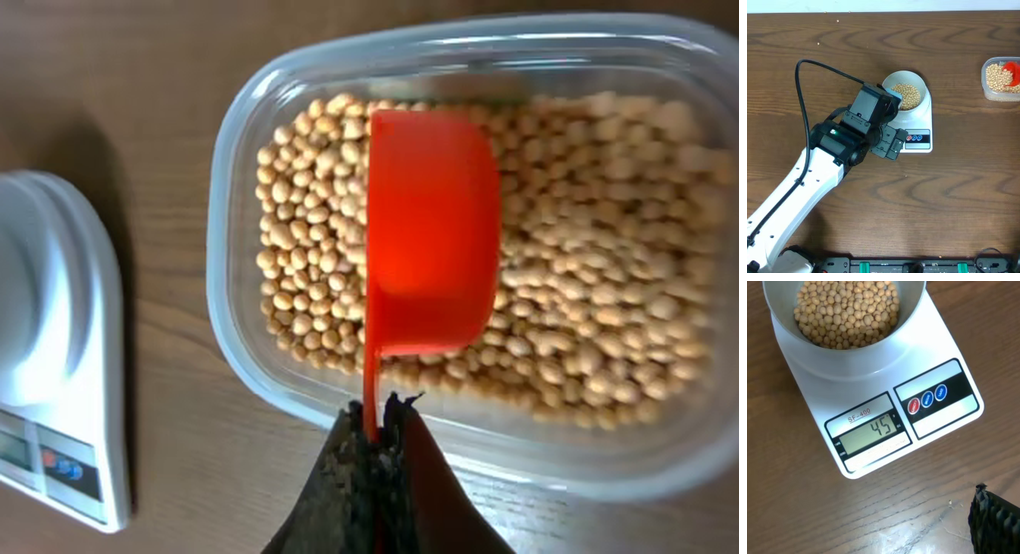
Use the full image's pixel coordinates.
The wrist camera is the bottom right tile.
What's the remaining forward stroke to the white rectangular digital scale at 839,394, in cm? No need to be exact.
15 cm

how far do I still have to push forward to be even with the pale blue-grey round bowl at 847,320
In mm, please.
149 mm

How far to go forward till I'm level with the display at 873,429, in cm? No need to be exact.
13 cm

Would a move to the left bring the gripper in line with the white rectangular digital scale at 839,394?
yes

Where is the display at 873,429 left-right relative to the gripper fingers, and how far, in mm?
right by 16 mm

